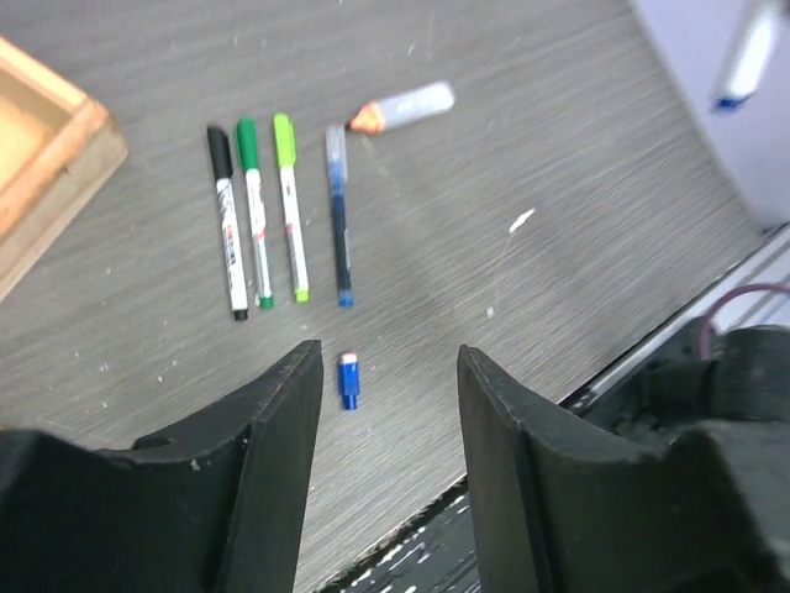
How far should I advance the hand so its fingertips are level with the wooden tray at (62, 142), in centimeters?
approximately 15.5 centimeters
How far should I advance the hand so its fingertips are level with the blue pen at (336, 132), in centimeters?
approximately 25.9 centimeters
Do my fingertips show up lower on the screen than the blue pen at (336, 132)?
yes
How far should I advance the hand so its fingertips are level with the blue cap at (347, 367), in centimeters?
approximately 9.9 centimeters
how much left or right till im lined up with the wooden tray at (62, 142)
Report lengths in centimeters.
left by 18.5 centimeters
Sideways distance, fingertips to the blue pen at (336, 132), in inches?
left by 1.8 inches
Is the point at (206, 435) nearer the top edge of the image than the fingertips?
no
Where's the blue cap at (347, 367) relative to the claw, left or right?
left
